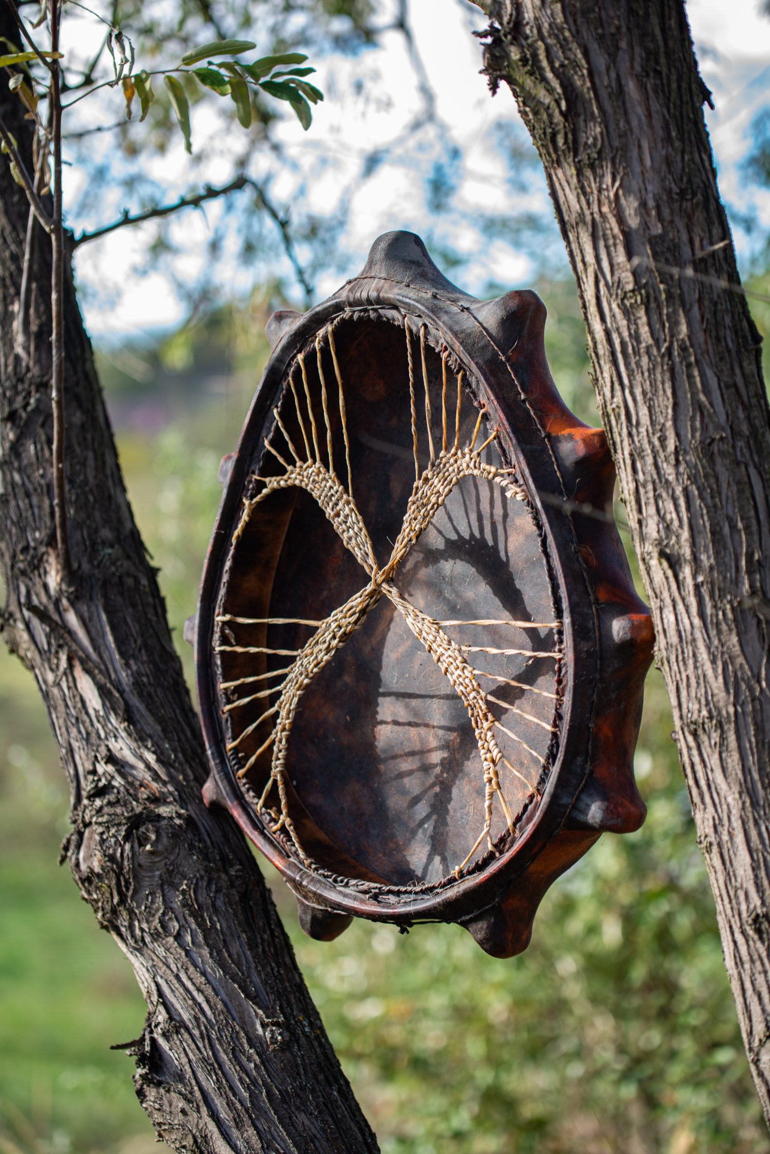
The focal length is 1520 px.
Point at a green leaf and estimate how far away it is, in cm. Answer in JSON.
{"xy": [180, 109], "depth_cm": 118.8}
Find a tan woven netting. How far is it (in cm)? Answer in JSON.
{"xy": [377, 587], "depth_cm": 114.2}
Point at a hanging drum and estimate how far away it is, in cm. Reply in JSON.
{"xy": [421, 613], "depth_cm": 111.5}
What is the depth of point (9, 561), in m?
1.350
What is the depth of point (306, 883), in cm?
114.7
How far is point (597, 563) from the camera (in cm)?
101.2
